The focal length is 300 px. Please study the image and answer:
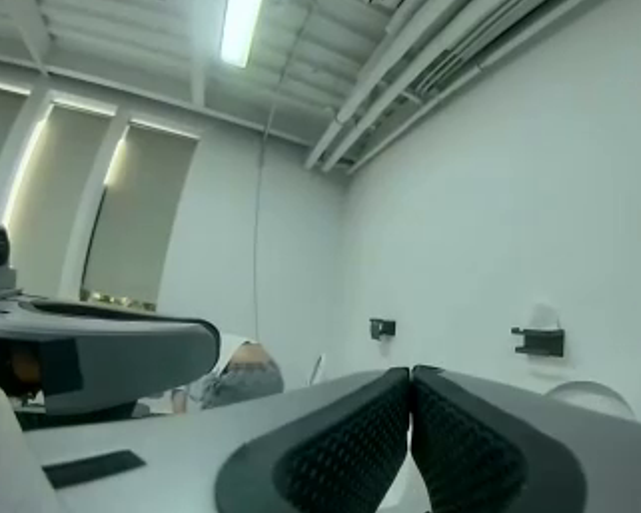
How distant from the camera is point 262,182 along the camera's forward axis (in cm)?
308.9

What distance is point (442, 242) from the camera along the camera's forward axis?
1585 mm

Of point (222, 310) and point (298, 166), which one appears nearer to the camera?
point (222, 310)

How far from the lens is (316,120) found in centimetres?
294.1

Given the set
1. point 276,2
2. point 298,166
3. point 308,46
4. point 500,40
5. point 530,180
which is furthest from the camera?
point 298,166

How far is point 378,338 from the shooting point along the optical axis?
76.83 inches

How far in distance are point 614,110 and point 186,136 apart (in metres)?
3.38

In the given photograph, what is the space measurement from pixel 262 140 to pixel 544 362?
123.40 inches

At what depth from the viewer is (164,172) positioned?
283.3 cm

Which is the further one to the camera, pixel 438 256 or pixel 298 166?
pixel 298 166

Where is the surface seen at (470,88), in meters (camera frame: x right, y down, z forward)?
(0.883, -1.042, 1.517)

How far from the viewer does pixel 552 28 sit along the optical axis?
92.3 centimetres

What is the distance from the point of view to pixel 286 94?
262.1 centimetres

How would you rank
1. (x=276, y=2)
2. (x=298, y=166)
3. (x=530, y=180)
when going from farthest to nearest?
1. (x=298, y=166)
2. (x=276, y=2)
3. (x=530, y=180)

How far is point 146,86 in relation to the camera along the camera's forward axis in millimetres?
2546

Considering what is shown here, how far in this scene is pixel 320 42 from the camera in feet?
6.29

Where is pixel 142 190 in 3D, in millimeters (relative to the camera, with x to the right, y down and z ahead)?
(-1682, -559, 2759)

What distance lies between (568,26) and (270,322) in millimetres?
3082

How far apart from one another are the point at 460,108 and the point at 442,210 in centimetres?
68.4

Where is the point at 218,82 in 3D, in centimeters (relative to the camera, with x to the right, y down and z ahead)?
(-102.3, -155.5, 259.5)

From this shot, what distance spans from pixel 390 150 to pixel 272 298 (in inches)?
68.21

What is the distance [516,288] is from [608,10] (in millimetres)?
1317

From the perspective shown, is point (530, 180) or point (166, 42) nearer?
point (530, 180)
